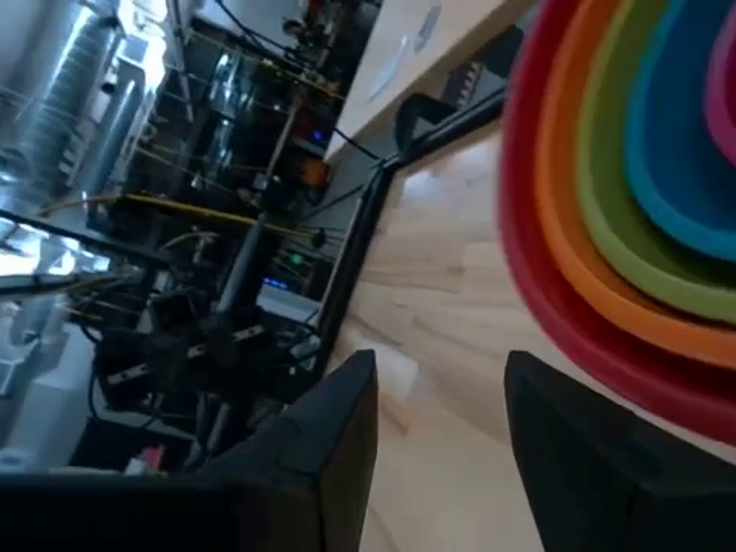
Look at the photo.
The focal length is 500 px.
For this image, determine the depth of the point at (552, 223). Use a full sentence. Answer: The z-distance from the camera to the point at (552, 223) is 0.170 m.
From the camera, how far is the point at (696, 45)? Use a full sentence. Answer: The picture puts the point at (696, 45) at a depth of 0.165 m.
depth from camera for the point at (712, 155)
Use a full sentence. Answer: The range from the camera to the point at (712, 155) is 0.152 m.
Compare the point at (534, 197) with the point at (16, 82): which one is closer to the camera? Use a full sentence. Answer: Depth-wise, of the point at (534, 197) and the point at (16, 82), the nearer is the point at (534, 197).
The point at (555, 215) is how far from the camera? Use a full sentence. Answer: In camera coordinates, the point at (555, 215) has a depth of 0.170 m.
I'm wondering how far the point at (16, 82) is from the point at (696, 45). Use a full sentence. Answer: The distance from the point at (696, 45) to the point at (16, 82) is 4.660 m.
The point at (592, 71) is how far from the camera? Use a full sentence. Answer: Relative to the camera, the point at (592, 71) sits at a depth of 0.187 m.
